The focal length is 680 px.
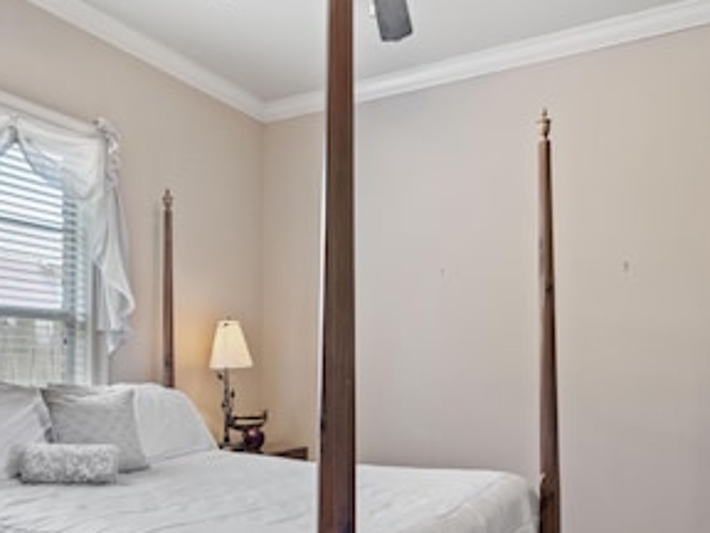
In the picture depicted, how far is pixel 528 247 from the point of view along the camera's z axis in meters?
3.52

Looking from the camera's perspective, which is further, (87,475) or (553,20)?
(553,20)

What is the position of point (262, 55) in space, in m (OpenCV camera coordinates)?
(-0.49, -1.11, 3.92)

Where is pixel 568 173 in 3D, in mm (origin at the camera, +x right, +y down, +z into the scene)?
(1079, -444, 3480)

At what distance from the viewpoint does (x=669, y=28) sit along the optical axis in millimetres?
3321

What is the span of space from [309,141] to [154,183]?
3.64 ft

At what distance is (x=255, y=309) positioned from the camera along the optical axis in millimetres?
4392

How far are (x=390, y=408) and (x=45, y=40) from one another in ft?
8.12

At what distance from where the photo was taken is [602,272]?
3.33 metres

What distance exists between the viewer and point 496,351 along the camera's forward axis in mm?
3559

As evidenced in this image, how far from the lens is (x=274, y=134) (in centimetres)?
461

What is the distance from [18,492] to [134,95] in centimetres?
226

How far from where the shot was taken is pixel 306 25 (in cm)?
358

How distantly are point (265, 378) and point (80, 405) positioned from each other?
1.77 metres

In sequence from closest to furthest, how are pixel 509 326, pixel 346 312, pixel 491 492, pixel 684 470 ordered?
pixel 346 312, pixel 491 492, pixel 684 470, pixel 509 326

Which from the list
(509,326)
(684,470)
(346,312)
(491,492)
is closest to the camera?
(346,312)

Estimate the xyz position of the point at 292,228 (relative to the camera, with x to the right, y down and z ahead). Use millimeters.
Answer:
(-391, -217, 4444)

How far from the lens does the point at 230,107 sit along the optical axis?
4362 mm

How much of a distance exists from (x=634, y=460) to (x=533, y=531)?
113cm

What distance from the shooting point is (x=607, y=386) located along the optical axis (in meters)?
3.24

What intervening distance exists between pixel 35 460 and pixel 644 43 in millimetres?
3205

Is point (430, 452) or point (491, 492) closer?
point (491, 492)
